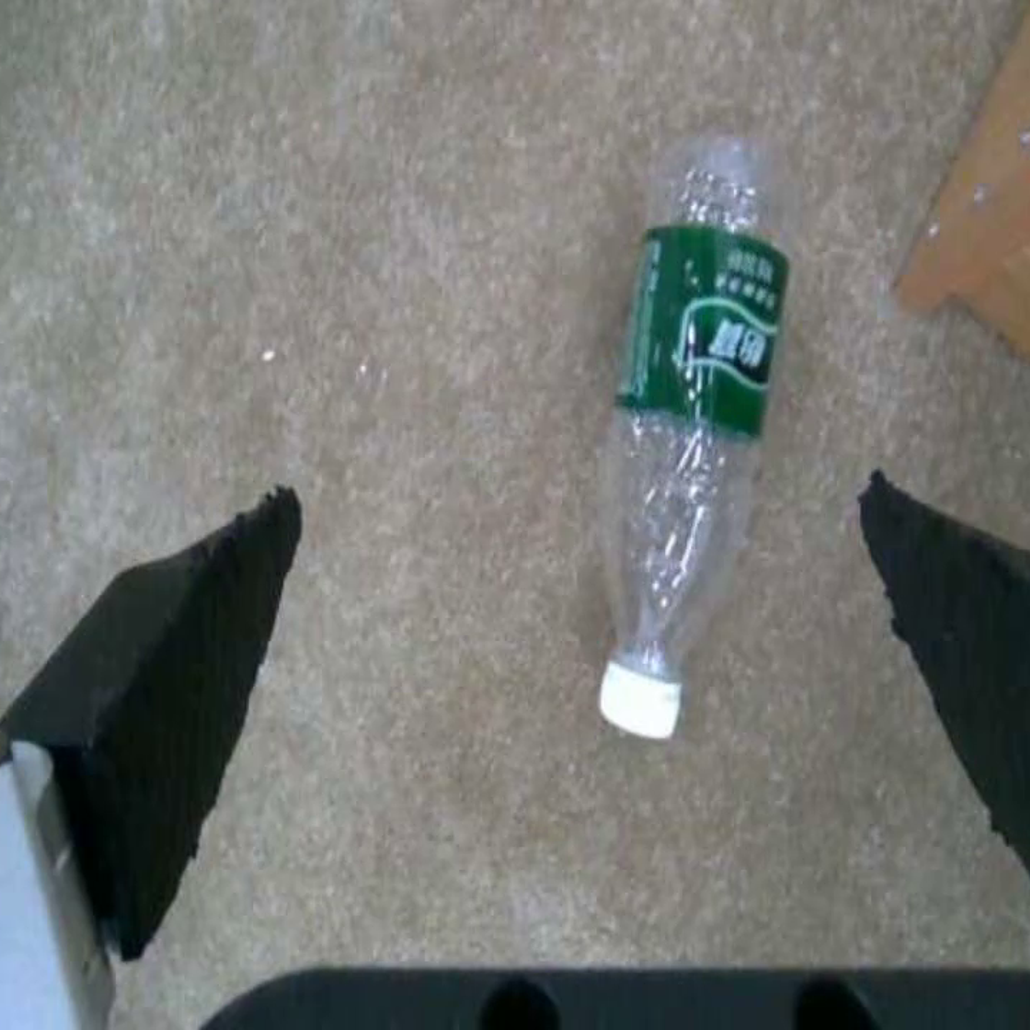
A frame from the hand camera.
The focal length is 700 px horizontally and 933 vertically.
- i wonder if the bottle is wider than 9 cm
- no
